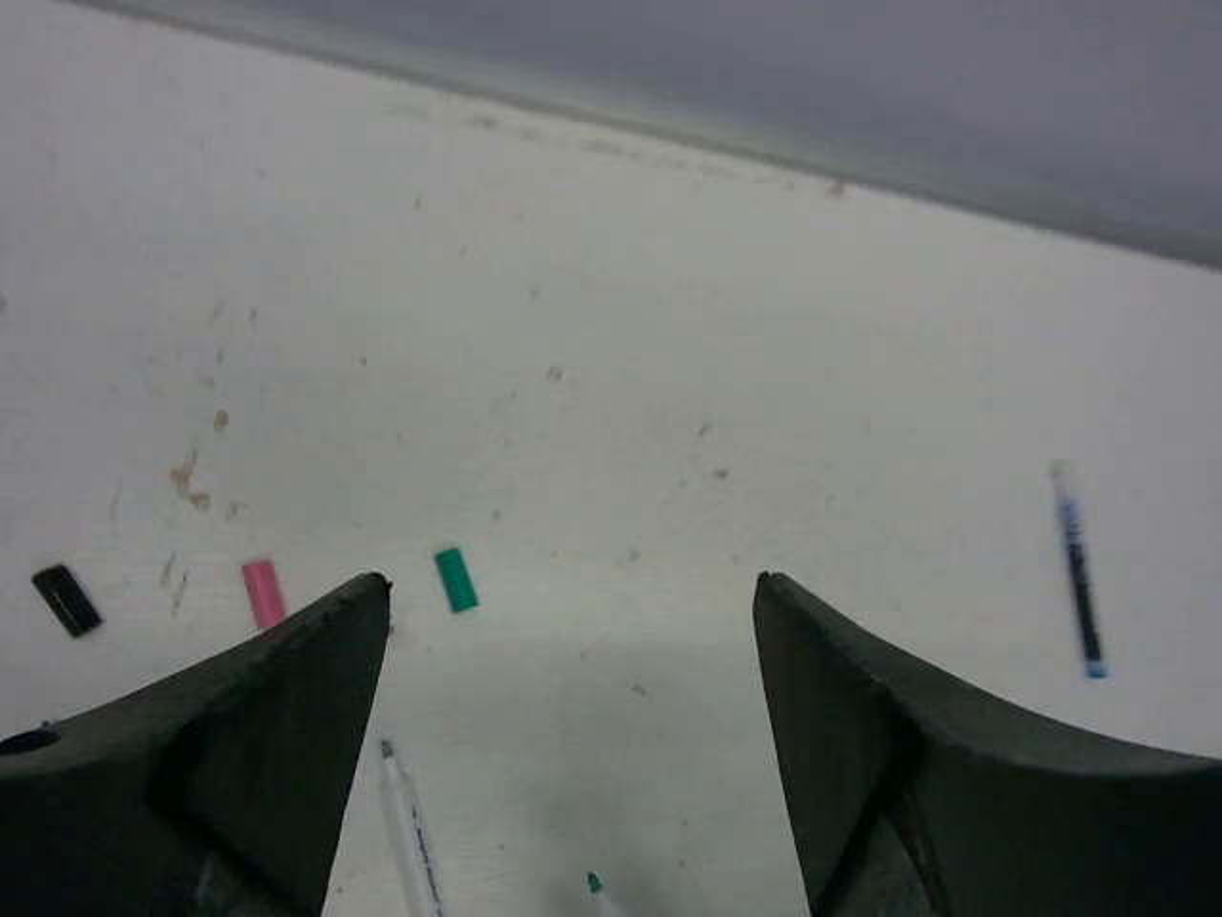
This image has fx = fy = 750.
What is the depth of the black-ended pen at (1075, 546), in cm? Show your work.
Real span ≈ 14.2 cm
Edges: (1059, 460), (1100, 676)
Span in pixels = √((1100 − 1059)² + (676 − 460)²) = 220 px
Depth = focal length × real span / span in pixels = 750 × 14.2 / 220 = 48.4 cm
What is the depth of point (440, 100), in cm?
41.5
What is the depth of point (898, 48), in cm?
43.4
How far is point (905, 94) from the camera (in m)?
0.471
